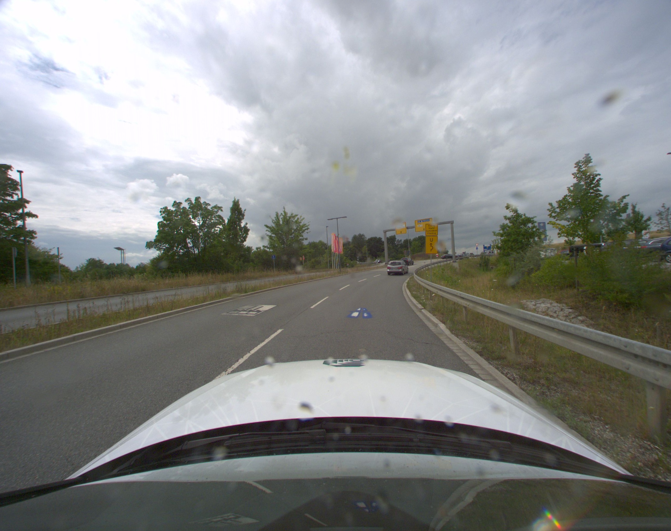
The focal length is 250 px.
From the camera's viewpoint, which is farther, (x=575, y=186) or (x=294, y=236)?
(x=294, y=236)

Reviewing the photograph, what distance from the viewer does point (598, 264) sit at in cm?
886

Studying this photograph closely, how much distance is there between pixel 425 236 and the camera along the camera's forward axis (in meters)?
12.8

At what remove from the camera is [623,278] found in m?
8.46

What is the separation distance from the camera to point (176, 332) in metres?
5.69

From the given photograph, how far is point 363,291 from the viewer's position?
13.9 m

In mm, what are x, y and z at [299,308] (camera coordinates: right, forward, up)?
(-1432, 8896, -1549)

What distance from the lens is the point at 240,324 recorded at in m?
6.54

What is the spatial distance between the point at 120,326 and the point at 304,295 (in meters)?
7.03

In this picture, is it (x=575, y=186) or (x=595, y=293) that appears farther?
(x=575, y=186)

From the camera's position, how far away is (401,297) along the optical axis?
1147 centimetres

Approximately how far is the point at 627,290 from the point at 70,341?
50.2 ft

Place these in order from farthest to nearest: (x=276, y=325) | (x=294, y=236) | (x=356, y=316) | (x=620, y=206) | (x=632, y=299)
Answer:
(x=294, y=236), (x=620, y=206), (x=632, y=299), (x=356, y=316), (x=276, y=325)

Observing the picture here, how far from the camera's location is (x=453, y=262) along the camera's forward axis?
39763 millimetres

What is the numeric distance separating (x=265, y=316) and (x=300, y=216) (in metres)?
34.4

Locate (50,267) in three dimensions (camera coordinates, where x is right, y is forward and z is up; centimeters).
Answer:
(-2337, 2028, -32)

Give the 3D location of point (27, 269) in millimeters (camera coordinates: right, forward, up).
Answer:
(-23838, 19142, -399)

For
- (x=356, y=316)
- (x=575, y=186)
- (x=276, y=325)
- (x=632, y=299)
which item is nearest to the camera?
(x=276, y=325)

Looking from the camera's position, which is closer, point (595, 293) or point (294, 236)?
point (595, 293)

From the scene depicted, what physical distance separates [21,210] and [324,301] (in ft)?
74.9

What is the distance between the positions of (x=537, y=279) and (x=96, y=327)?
18360 millimetres

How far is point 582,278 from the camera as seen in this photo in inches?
365

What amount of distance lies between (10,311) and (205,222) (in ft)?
58.0
